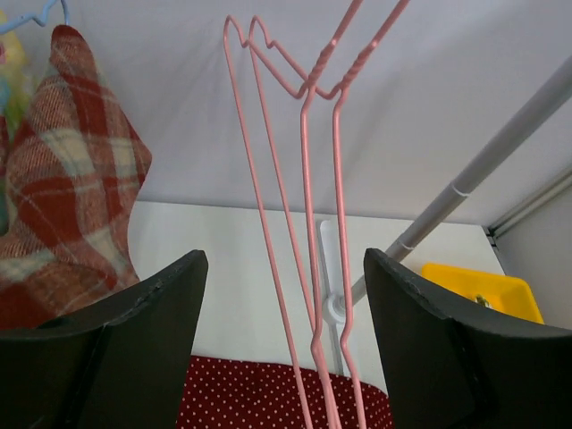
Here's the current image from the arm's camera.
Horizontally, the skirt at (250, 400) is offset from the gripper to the left.
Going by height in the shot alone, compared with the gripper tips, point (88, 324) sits lower.
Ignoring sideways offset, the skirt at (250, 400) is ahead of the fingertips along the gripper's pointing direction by 24 millimeters.
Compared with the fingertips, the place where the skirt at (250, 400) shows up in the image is lower.
